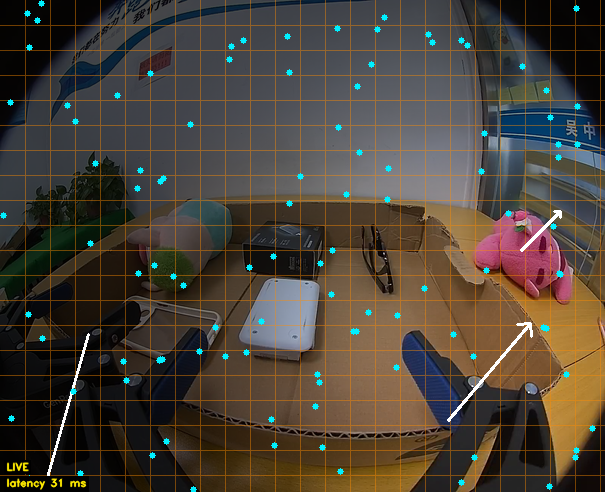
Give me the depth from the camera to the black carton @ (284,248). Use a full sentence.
Looking through the camera, the black carton @ (284,248) is about 30.2 centimetres away.
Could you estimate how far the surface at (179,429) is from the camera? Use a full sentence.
The z-distance from the camera to the surface at (179,429) is 12.0 centimetres.
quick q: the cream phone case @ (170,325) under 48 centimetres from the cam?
Yes.
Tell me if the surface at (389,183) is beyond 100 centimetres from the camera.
No.
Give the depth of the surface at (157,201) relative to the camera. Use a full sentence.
In camera coordinates, the surface at (157,201) has a depth of 98.6 centimetres.
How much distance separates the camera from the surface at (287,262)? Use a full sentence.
Measured from the camera, the surface at (287,262) is 30.9 centimetres away.
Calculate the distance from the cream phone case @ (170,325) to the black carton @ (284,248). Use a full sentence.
distance from the cream phone case @ (170,325) to the black carton @ (284,248) is roughly 17.2 centimetres
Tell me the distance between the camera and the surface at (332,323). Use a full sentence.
Along the camera's viewing axis, the surface at (332,323) is 23.7 centimetres out.
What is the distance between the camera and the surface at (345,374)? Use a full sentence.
Seen from the camera, the surface at (345,374) lies at a depth of 17.8 centimetres.
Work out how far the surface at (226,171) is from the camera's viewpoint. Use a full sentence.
The camera is separated from the surface at (226,171) by 88.1 centimetres.
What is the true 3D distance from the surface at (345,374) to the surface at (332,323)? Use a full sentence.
As the crow flies, the surface at (345,374) to the surface at (332,323) is 6.7 centimetres.
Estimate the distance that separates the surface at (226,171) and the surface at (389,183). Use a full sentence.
The vector from the surface at (226,171) to the surface at (389,183) has a length of 65.8 centimetres.
